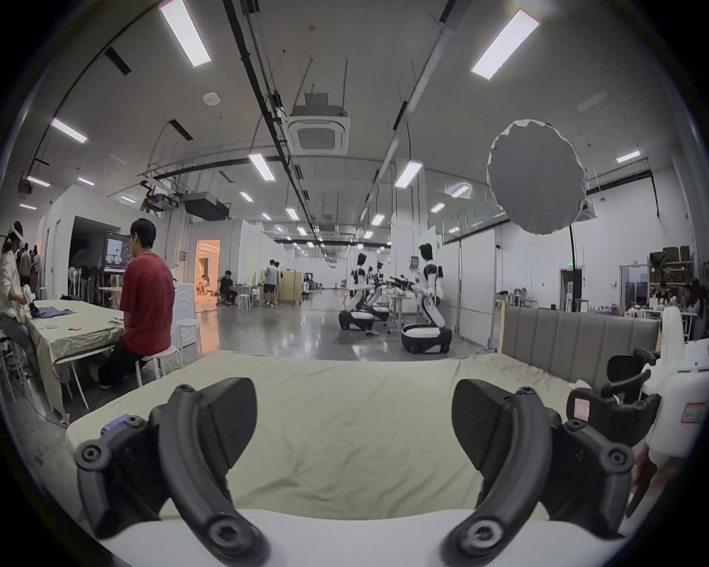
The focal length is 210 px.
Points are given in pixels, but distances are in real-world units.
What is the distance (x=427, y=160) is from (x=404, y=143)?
124.7cm

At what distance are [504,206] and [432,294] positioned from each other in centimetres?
163.8

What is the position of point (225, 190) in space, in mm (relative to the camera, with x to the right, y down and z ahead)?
(-5063, -3685, 6715)

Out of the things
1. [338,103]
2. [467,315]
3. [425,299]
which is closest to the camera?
[425,299]

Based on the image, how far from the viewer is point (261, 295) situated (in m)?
7.29

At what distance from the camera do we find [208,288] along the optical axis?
663.5 centimetres

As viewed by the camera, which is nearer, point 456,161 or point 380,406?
point 380,406

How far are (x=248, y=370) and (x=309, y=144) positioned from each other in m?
3.60

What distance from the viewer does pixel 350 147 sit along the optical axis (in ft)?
18.98

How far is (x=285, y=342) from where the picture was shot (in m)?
3.23

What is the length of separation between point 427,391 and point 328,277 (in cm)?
768.9

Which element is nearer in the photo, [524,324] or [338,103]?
[524,324]

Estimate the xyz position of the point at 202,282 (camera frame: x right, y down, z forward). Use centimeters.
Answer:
(-572.9, -8.1, 657.4)

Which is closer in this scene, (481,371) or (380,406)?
(380,406)

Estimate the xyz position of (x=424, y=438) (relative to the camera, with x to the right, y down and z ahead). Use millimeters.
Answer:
(212, 469, 502)

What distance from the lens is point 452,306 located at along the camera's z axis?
385.6 centimetres

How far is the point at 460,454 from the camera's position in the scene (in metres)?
0.40

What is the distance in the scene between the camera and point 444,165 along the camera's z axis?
621.3 centimetres

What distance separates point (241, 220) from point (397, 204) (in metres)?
5.52

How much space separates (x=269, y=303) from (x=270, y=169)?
15.346 feet

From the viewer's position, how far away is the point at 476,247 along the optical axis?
10.005 feet

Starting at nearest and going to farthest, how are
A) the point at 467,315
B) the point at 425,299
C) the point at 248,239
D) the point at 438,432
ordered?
the point at 438,432 < the point at 425,299 < the point at 467,315 < the point at 248,239

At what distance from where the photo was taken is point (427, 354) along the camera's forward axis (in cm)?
275.3
